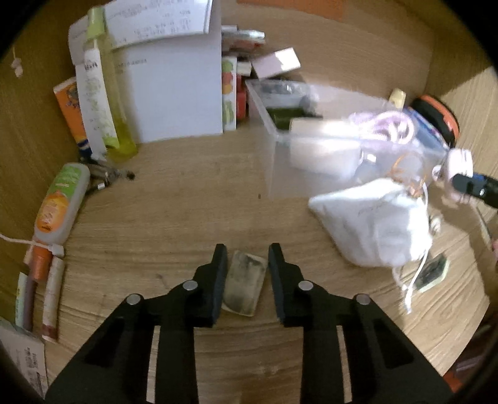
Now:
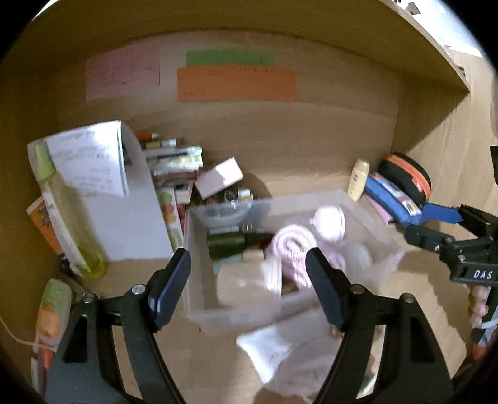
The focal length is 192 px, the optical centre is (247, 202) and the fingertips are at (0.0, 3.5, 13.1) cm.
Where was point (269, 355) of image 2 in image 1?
[355, 212]
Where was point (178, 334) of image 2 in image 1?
[232, 202]
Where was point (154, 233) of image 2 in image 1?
[207, 103]
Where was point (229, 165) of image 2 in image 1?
[288, 53]
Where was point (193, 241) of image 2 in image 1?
[261, 103]
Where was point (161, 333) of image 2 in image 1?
[210, 201]
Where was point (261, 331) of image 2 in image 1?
[335, 192]
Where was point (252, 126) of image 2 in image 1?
[305, 33]
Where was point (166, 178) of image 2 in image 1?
[233, 44]
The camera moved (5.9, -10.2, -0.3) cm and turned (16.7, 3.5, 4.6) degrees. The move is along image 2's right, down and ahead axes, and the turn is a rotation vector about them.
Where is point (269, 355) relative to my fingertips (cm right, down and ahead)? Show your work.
Same point in image 1: (355, 212)
Lens distortion: too large to triangulate
Depth by eye ~ 13.2 cm
Right of the camera ~ 2.0 cm
Down from the camera ~ 14.0 cm
From the fingertips = (right, down, depth) - fingertips = (2.0, 14.0, 13.2) - (0.0, 3.5, 13.1) = (2.0, 10.5, 0.1) cm
Between the fingers? no
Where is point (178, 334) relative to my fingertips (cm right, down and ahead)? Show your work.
Same point in image 1: (232, 202)
Lens distortion: too large to triangulate
Depth by eye ~ 17.2 cm
Right of the camera ~ -8.1 cm
Down from the camera ~ 15.4 cm
From the fingertips = (right, down, depth) - fingertips = (-8.1, 15.4, 17.2) - (0.0, 3.5, 13.1) = (-8.1, 11.9, 4.1) cm
Between the fingers? no
